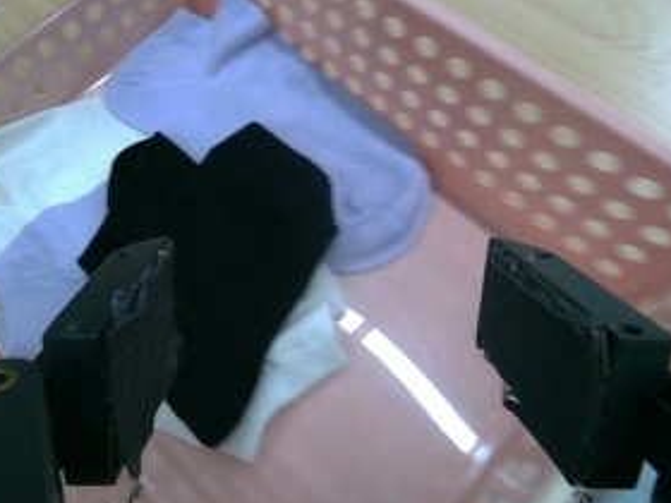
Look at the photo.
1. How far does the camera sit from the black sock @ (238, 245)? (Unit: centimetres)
22.1 centimetres or so.
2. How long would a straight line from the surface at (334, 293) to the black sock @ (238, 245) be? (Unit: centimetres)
My estimate is 4.7 centimetres.
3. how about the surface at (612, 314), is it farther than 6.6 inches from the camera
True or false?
false
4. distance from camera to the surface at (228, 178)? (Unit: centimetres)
That's 23.2 centimetres.
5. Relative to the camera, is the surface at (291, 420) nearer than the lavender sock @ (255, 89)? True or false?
true
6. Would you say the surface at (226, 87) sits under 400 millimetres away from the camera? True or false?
true
